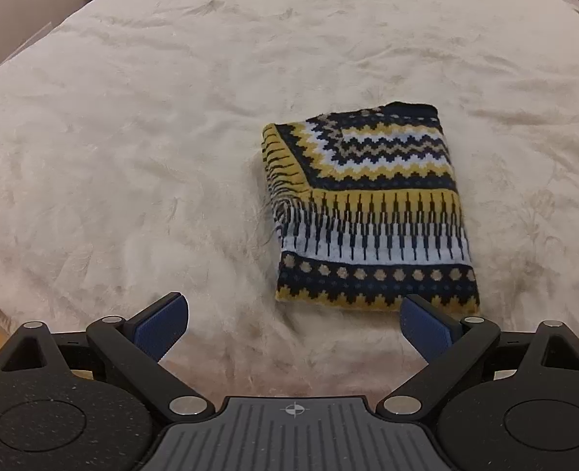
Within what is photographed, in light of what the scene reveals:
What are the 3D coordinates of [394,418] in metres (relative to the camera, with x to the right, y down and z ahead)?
(0.019, 0.034, 0.059)

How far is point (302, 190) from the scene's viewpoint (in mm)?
369

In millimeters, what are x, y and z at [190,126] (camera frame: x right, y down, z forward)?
(-129, -141, 447)

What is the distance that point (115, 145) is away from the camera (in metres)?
0.44

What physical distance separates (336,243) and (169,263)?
17.1 centimetres

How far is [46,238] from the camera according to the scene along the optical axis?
0.37m

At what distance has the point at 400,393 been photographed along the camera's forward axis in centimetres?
6.6

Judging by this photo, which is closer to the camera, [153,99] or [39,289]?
[39,289]

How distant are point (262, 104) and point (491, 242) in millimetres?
331

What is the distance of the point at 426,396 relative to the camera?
64 millimetres

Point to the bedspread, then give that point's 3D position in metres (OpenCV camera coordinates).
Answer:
(151,108), at (-0.197, -0.178, 0.466)

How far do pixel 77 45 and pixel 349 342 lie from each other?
2.287 ft

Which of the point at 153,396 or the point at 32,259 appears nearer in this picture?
the point at 153,396

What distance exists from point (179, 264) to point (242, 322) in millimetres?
92

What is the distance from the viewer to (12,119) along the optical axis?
0.46 metres

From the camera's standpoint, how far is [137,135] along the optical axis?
445mm

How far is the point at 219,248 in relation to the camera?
36.5cm

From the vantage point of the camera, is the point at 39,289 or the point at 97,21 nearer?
the point at 39,289

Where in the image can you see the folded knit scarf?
[367, 208]
